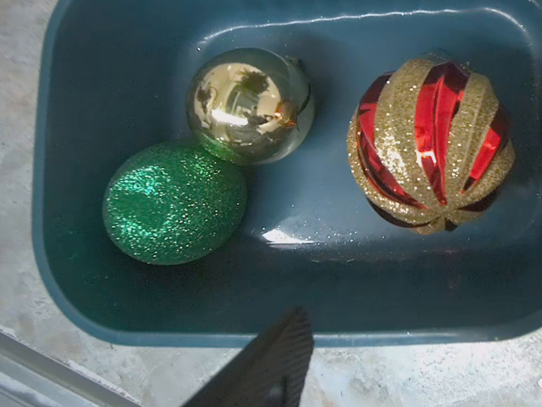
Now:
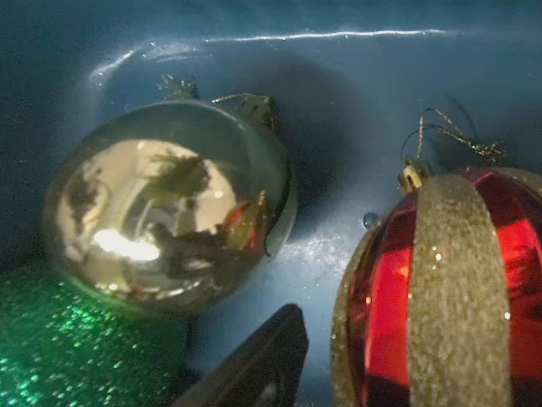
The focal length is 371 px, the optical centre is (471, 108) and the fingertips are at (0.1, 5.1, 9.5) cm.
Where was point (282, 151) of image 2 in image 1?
[306, 79]
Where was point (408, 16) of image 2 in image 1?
[381, 4]
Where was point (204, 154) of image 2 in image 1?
[265, 72]
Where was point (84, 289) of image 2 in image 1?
[205, 141]
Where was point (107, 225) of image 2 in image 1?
[217, 107]
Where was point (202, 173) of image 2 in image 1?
[264, 82]
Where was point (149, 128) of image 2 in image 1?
[234, 57]
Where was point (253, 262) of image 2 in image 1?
[290, 132]
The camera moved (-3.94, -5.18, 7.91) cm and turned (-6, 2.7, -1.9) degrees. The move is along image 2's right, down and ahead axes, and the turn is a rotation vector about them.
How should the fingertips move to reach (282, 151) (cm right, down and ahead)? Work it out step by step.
In image 1: (306, 79)
Lens distortion: small
Corrected for the turn = (306, 79) rotated by (6, -2.7, 1.9) degrees = (284, 32)
Disparity in y = 32 - 151 = -119 px
Pixels from centre = 32 - 108 = -76 px
Depth = (focal length * move down - pixels from centre * move ahead) / disparity = (371 * (-5.18) - (-76) * 7.91) / (-119) = (-1921.78 - (-601.16)) / (-119) = -1320.62 / (-119) = 11.1 cm
Right of the camera = (x - centre x) * depth / focal length = (282 - 471) * 11.1 / 371 = -5.7 cm
Down from the camera = (y - centre y) * depth / focal length = (151 - 108) * 11.1 / 371 = 1.3 cm
Offset = (right, down, depth) - fingertips = (-5.7, 1.3, 11.1) - (0.1, 5.1, 9.5) = (-5.8, -3.8, 1.6) cm
Between the fingers? no
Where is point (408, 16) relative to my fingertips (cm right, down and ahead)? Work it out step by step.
In image 1: (381, 4)
Lens distortion: small, but non-square pixels can throw off triangulation
Estimated depth ≈ 13.2 cm
Right of the camera ≈ -2.2 cm
Down from the camera ≈ -3.1 cm
Offset = (right, down, depth) - fingertips = (-2.2, -3.1, 13.2) - (0.1, 5.1, 9.5) = (-2.3, -8.2, 3.7) cm
Between the fingers? no
